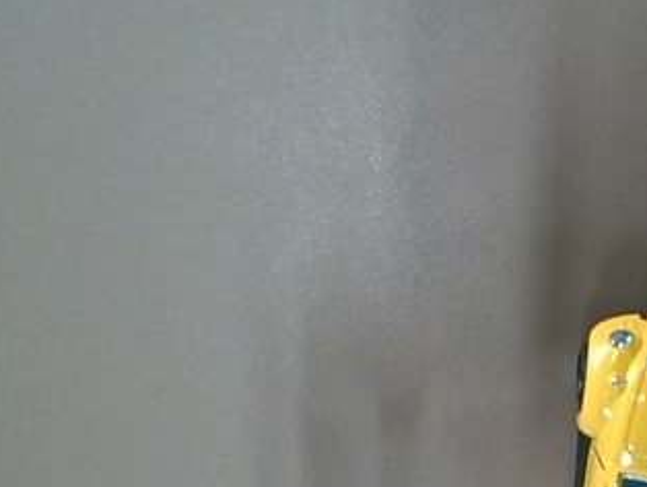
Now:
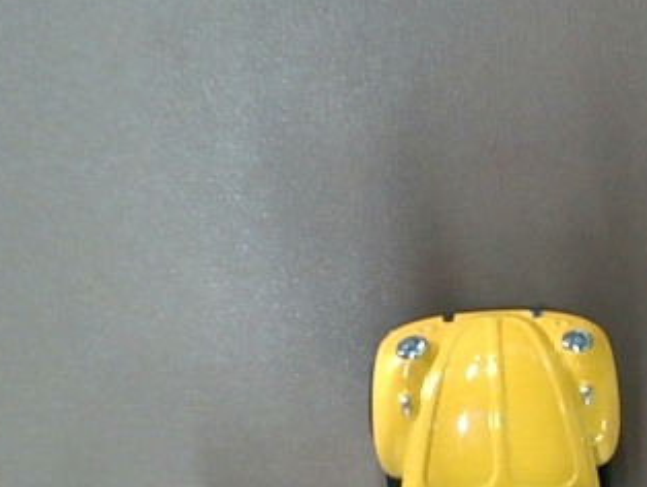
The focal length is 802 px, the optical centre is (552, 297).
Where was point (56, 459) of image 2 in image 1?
out of view
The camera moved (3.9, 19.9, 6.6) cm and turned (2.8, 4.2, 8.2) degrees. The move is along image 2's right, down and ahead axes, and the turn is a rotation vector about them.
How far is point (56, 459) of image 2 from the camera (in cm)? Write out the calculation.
Match in image 1: out of view, so can't triangulate
Depth by eye ≈ 16.1 cm
